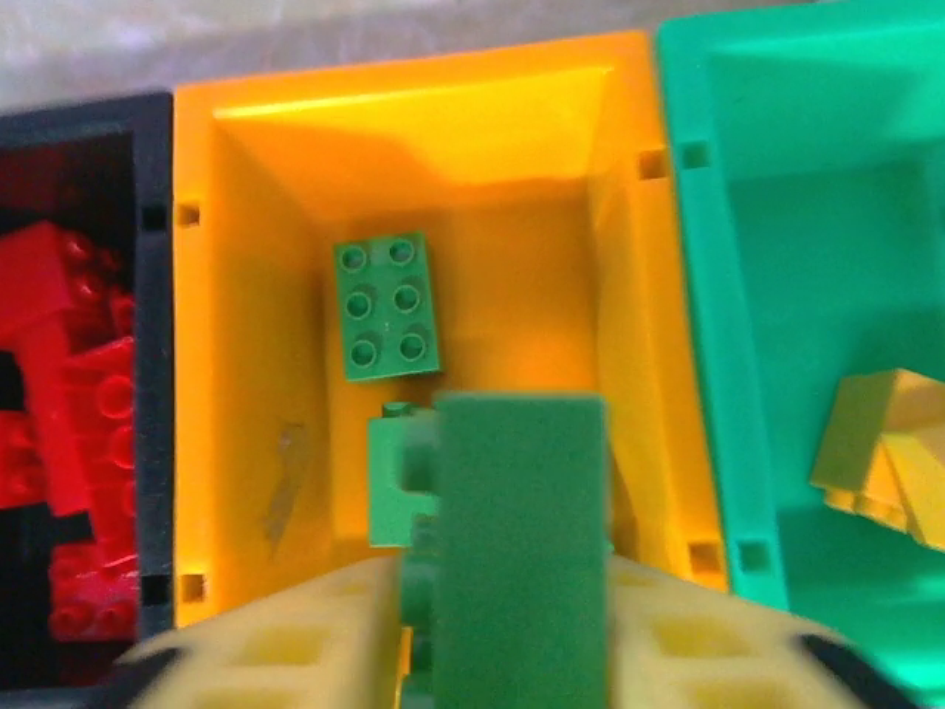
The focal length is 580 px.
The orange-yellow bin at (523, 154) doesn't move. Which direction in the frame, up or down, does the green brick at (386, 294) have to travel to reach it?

Up

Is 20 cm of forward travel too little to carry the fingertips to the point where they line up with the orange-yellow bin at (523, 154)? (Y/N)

N

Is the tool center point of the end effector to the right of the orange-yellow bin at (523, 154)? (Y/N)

N

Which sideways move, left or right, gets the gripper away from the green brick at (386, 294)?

Right

